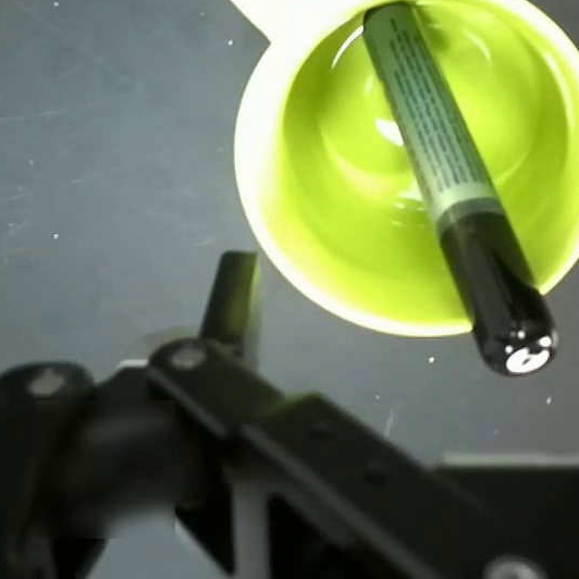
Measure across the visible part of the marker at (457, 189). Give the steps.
True size ≈ 1.6 cm
Edges: (425, 202), (490, 176)
Size in the image = √((490 - 425)² + (202 - 176)²) = 70 px
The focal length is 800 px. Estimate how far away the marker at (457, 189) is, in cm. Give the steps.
Depth = focal length × true size / size in the image = 800 × 1.6 / 70 = 18.3 cm
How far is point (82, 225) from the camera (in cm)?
31.0
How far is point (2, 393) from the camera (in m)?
0.11
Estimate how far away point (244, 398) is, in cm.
10.3
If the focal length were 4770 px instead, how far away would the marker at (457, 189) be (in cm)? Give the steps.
Depth = focal length × true size / size in the image = 4770 × 1.6 / 70 = 109.0 cm
